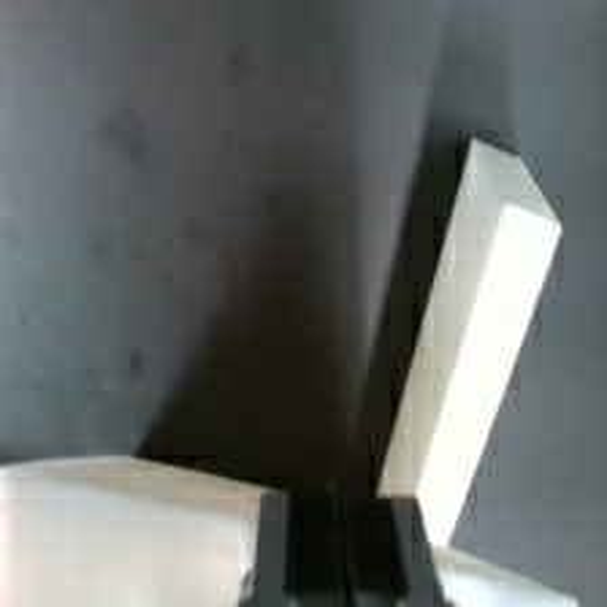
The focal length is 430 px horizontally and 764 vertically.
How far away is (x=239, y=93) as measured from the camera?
15.1cm

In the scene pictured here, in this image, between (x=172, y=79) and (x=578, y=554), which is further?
(x=578, y=554)

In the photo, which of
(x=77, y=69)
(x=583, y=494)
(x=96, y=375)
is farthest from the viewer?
(x=583, y=494)

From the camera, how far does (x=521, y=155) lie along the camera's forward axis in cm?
16.4

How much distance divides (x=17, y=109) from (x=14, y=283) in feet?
0.142

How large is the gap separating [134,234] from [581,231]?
0.180 meters

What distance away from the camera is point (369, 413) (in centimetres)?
20.3

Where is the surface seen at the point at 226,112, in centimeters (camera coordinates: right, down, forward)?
(-2.9, -3.7, 15.3)

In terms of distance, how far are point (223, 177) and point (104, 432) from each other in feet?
0.311

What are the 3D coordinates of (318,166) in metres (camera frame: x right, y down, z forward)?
(0.004, -0.028, 0.161)

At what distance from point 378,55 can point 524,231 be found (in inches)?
2.31

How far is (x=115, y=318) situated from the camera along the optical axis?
17.9cm

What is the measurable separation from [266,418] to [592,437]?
0.163m

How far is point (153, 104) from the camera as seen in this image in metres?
0.151

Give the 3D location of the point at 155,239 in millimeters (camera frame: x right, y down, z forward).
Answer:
(-60, -13, 168)

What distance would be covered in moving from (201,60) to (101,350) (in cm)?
8.6

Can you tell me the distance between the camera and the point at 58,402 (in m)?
0.192

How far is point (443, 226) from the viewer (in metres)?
0.172

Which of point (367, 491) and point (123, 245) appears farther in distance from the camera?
point (367, 491)

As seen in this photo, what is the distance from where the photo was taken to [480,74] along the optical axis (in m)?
0.153

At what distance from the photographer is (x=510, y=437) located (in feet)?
0.698

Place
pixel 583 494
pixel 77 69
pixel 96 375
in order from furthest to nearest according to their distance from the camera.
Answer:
pixel 583 494 > pixel 96 375 > pixel 77 69
